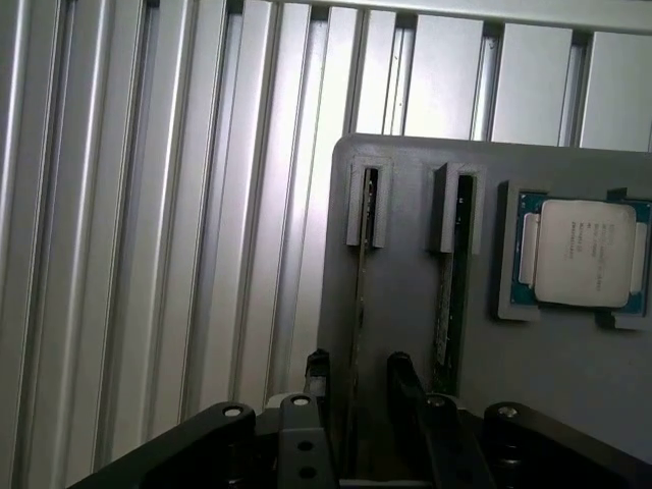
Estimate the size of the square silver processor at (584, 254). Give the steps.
True span: about 4.2 cm
Edge pixels: (580, 305), (590, 201)
Span in pixels = sqrt((590 - 580)^2 + (305 - 201)^2) = 104 px
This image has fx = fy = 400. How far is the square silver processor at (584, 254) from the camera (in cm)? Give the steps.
Distance from the camera = focal length * true span / span in pixels = 400 * 4.2 / 104 = 16.2 cm
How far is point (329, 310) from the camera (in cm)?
17.9
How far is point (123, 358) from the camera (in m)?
0.191
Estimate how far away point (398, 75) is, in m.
0.185
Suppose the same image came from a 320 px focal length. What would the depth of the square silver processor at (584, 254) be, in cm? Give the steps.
Distance from the camera = focal length * true span / span in pixels = 320 * 4.2 / 104 = 12.9 cm
